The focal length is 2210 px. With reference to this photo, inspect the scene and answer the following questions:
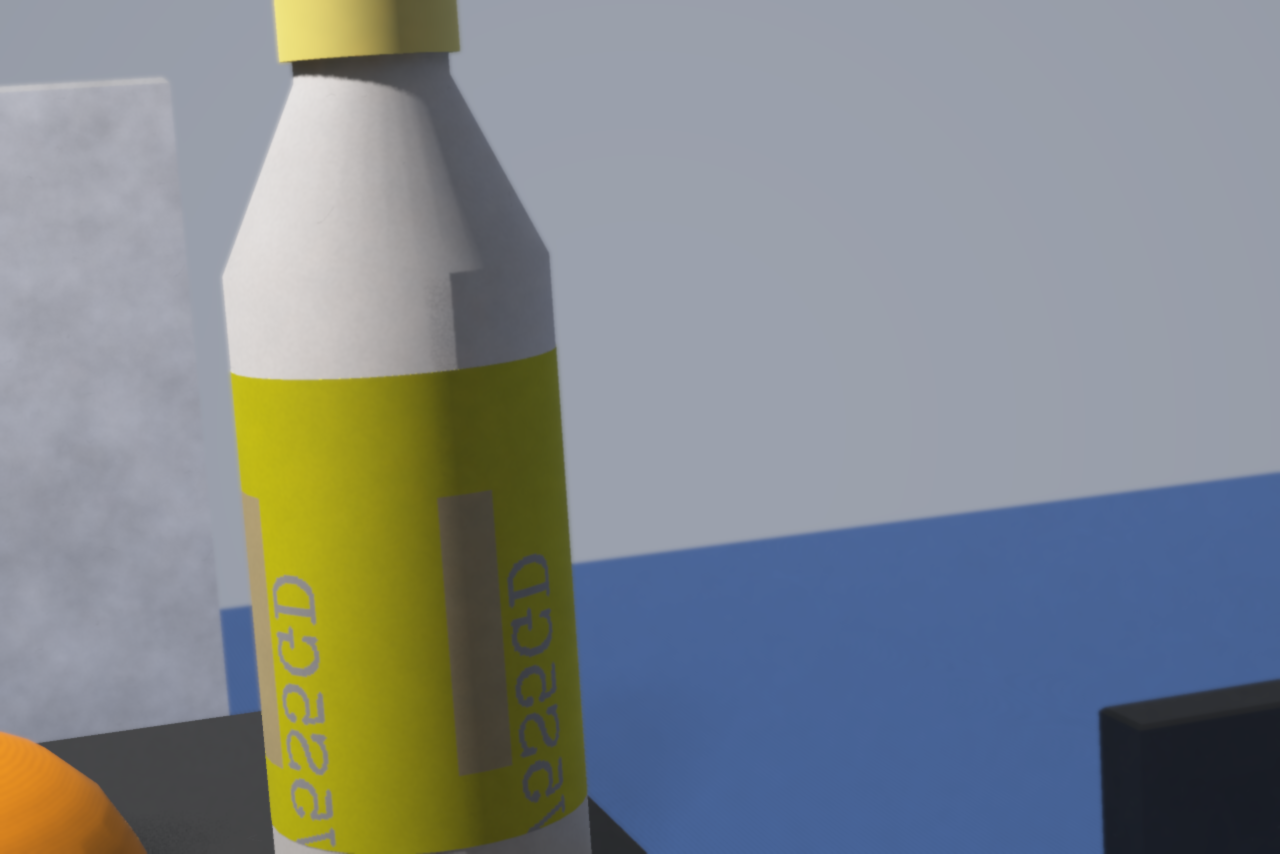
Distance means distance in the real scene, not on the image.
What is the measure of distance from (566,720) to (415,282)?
0.263 feet

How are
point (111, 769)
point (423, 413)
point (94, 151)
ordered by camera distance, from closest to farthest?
point (423, 413)
point (111, 769)
point (94, 151)

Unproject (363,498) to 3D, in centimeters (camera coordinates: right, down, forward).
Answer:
(-4.4, 1.1, 35.1)

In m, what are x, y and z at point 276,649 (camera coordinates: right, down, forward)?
(-0.060, 0.037, 0.364)

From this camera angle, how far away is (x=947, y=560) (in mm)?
4780

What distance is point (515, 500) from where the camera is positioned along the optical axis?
1.178 ft

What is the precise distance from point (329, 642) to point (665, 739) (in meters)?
3.271

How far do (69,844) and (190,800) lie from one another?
0.190m

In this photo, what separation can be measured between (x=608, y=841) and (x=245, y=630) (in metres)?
4.236

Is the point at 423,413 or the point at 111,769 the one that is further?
the point at 111,769

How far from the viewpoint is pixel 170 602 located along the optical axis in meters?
1.472

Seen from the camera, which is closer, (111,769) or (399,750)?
(399,750)

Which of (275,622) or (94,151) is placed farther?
(94,151)

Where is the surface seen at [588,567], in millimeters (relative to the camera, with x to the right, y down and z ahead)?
(-115, 314, 4944)

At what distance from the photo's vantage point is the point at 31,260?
1.418 m

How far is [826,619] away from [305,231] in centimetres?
401.7

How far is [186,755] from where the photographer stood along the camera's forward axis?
477 mm

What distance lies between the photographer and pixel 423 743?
0.356m

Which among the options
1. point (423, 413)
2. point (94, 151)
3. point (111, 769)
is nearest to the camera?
point (423, 413)

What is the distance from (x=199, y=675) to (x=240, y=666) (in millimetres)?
2823

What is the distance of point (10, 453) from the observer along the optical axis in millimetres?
1429

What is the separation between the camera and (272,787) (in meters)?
0.375

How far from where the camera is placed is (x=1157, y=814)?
190.2 cm
